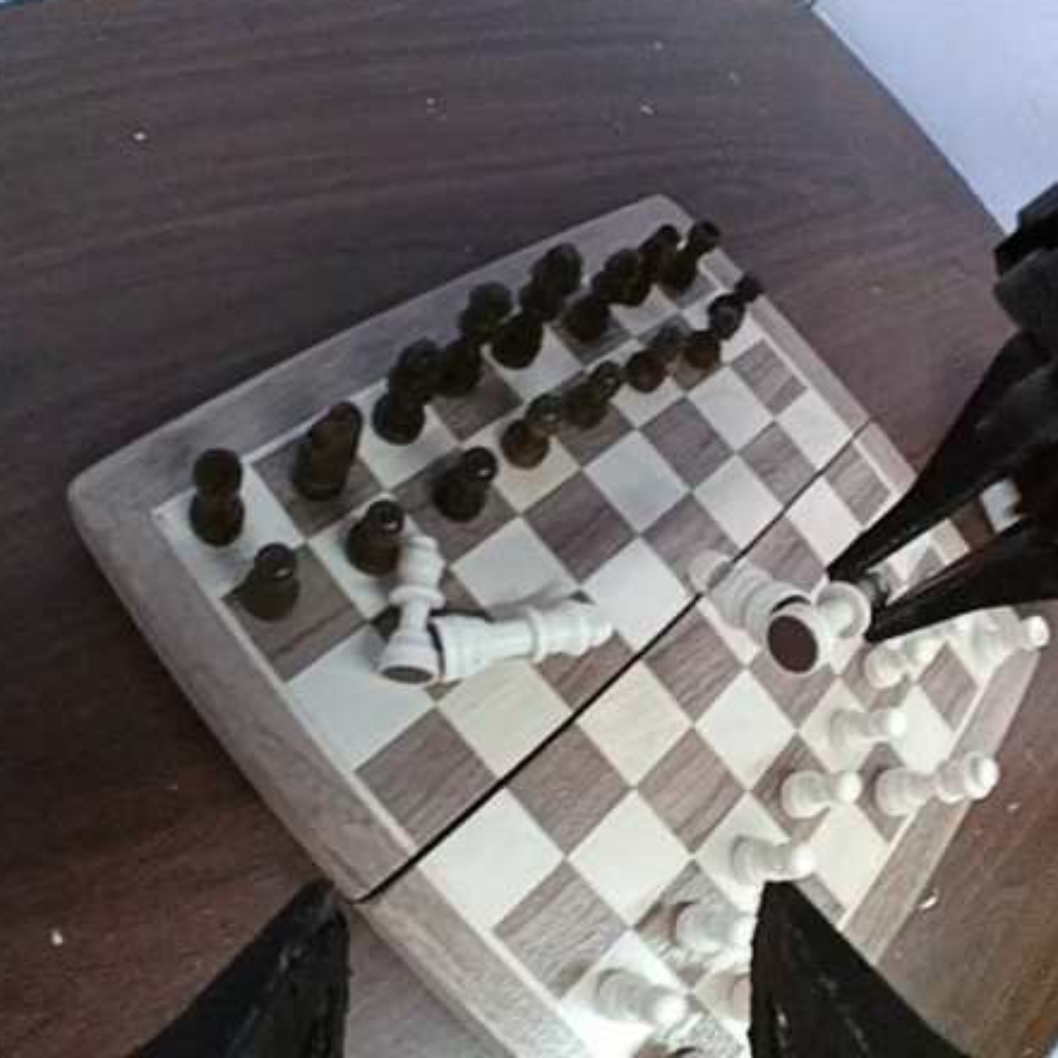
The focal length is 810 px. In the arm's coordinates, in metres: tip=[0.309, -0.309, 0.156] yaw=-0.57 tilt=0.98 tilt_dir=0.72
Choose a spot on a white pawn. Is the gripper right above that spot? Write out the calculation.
White pawn: at (627, 999)
Where the gripper would land: (382, 909)
Error right in the picture ≈ 0.072 m
Error up in the picture ≈ -0.026 m
Picture right, in the arm's axes = (cos(yaw), sin(yaw)) = (cos(-0.57), sin(-0.57)) = (0.842, -0.540)
Picture up, in the arm's axes = (-sin(yaw), cos(yaw)) = (0.540, 0.842)
Move = error right · picture right + error up · picture up = 0.072 · (0.842, -0.540) + (-0.026) · (0.540, 0.842) = (0.047, -0.061) m
Target = tip + move = (0.309, -0.309) + (0.047, -0.061) = (0.356, -0.370) m
Distance to move = √(0.047² + (-0.061)²) = 0.077 m
Lined up (within 0.02 m)? 0.077 ≥ 0.02, so no
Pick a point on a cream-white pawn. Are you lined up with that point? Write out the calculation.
Cream-white pawn: at (409, 660)
Where the gripper would land: (382, 909)
Error right in the picture ≈ 0.000 m
Error up in the picture ≈ 0.065 m
Picture right, in the arm's axes = (cos(yaw), sin(yaw)) = (cos(-0.57), sin(-0.57)) = (0.842, -0.540)
Picture up, in the arm's axes = (-sin(yaw), cos(yaw)) = (0.540, 0.842)
Move = error right · picture right + error up · picture up = 0.000 · (0.842, -0.540) + 0.065 · (0.540, 0.842) = (0.035, 0.055) m
Target = tip + move = (0.309, -0.309) + (0.035, 0.055) = (0.344, -0.254) m
Distance to move = √(0.035² + 0.055²) = 0.065 m
Lined up (within 0.02 m)? 0.065 ≥ 0.02, so no
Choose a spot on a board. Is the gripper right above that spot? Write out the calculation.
Board: at (754, 459)
Where the gripper would land: (382, 909)
Error right in the picture ≈ 0.130 m
Error up in the picture ≈ 0.164 m
Picture right, in the arm's axes = (cos(yaw), sin(yaw)) = (cos(-0.57), sin(-0.57)) = (0.842, -0.540)
Picture up, in the arm's axes = (-sin(yaw), cos(yaw)) = (0.540, 0.842)
Move = error right · picture right + error up · picture up = 0.130 · (0.842, -0.540) + 0.164 · (0.540, 0.842) = (0.198, 0.068) m
Target = tip + move = (0.309, -0.309) + (0.198, 0.068) = (0.507, -0.241) m
Distance to move = √(0.198² + 0.068²) = 0.209 m
Lined up (within 0.02 m)? 0.209 ≥ 0.02, so no
